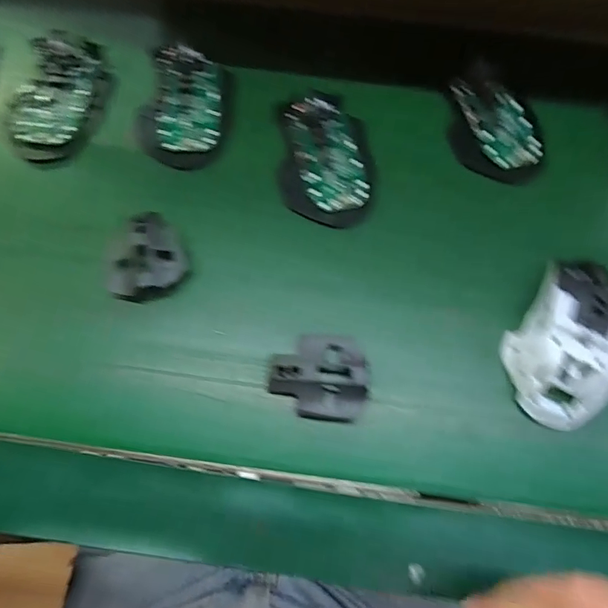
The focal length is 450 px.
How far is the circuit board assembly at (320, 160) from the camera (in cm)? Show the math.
Edge pixels: (326, 93), (326, 226)
Actual size ~ 10.2 cm
Size in the image = 226 - 93 = 133 px
Depth = focal length * actual size / size in the image = 450 * 10.2 / 133 = 34.5 cm
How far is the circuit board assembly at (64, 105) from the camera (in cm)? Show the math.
Edge pixels: (81, 37), (33, 164)
Actual size ~ 10.8 cm
Size in the image = sqrt((81 - 33)**2 + (164 - 37)**2) = 136 px
Depth = focal length * actual size / size in the image = 450 * 10.8 / 136 = 35.7 cm
